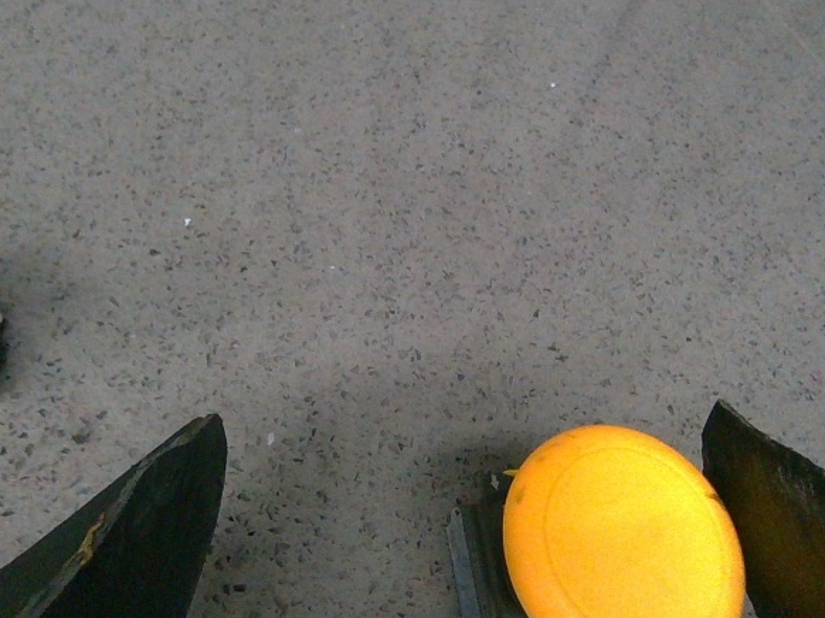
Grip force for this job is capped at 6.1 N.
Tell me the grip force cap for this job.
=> 6.1 N
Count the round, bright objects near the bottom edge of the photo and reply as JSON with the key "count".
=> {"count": 1}
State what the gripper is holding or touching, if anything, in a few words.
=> Apparently a round yellow-orange object, by the right finger
Is the round yellow cap near (623, 535) inside 0.56 inches of the manipulator's finger tips? Reply YES or NO.
=> NO
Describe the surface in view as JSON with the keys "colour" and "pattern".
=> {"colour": "grey", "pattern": "speckled"}
